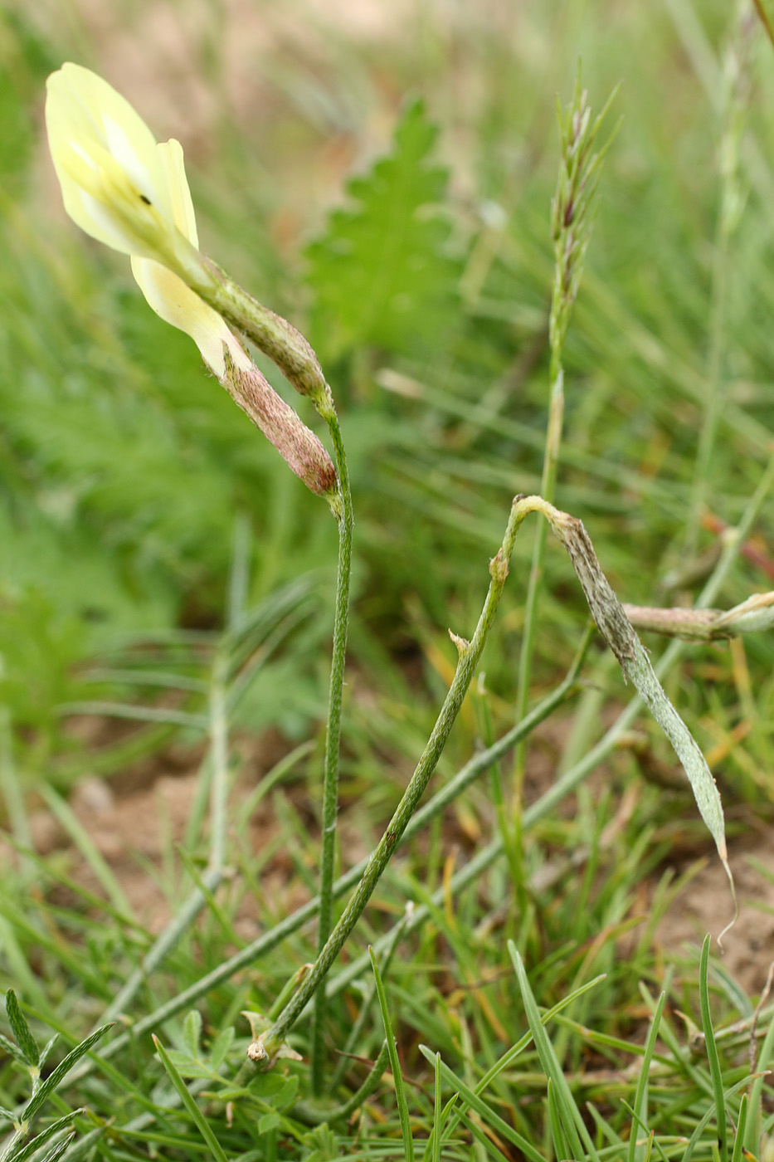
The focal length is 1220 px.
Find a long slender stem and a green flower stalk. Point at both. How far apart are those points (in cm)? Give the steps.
Long slender stem: at (560, 313), depth: about 15.5 cm
Green flower stalk: at (206, 308), depth: about 13.3 cm
Gap in the image plane: about 4.2 cm
Depth gap = 15.5 - 13.3 = 2.2 cm
Straight-line distance = sqrt(gap in the image plane^2 + depth gap^2) = sqrt(4.2^2 + 2.2^2) = 4.7 cm
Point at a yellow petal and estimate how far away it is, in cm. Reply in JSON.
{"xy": [108, 165], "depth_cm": 12.0}
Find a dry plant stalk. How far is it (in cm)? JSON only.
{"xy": [635, 664], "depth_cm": 12.8}
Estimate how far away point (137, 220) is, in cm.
12.1
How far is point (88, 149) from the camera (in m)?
0.121
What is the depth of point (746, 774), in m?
0.214
